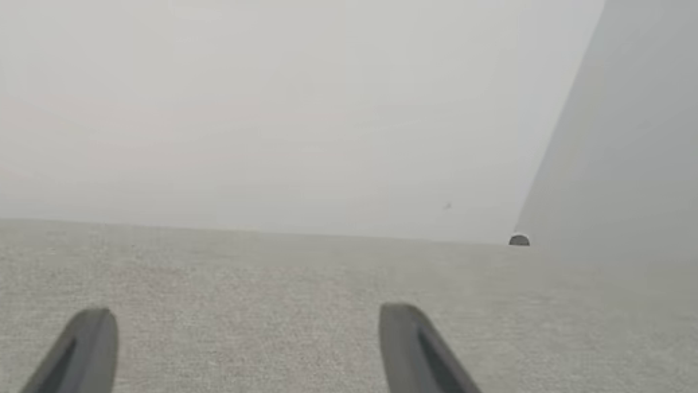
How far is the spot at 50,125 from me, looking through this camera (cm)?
The estimated depth of the spot at 50,125 from the camera is 58.2 centimetres.
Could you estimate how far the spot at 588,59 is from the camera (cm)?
The picture puts the spot at 588,59 at a depth of 75.4 centimetres.
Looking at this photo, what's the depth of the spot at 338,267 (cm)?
Looking through the camera, the spot at 338,267 is about 43.1 centimetres away.
